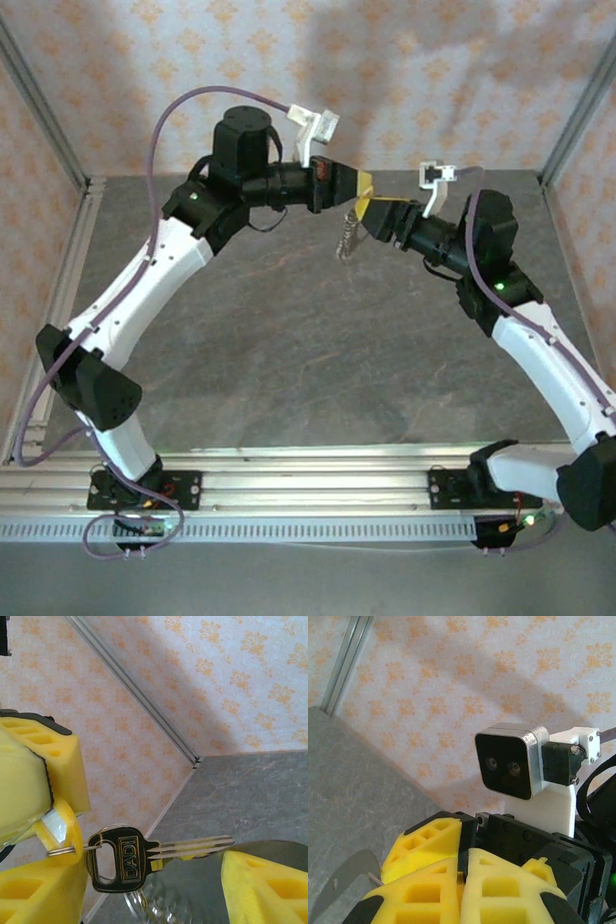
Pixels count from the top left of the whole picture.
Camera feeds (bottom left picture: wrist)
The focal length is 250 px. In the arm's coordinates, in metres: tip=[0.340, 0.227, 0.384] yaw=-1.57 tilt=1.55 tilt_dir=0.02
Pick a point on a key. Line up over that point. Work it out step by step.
Key: at (120, 863)
Going straight down, the gripper lands at: (154, 862)
Gap right in the picture ≈ -0.014 m
Gap up in the picture ≈ 0.006 m
Picture right, in the arm's axes = (cos(yaw), sin(yaw)) = (cos(-1.57), sin(-1.57)) = (0.001, -1.000)
Picture up, in the arm's axes = (-sin(yaw), cos(yaw)) = (1.000, 0.001)
Move = gap right × picture right + gap up × picture up = -0.014 × (0.001, -1.000) + 0.006 × (1.000, 0.001) = (0.006, 0.014) m
New position = tip + move = (0.340, 0.227) + (0.006, 0.014) = (0.346, 0.241) m
Distance to move = √(0.006² + 0.014²) = 0.015 m
Lined up before moving (within 0.02 m)? 0.015 < 0.02, so yes
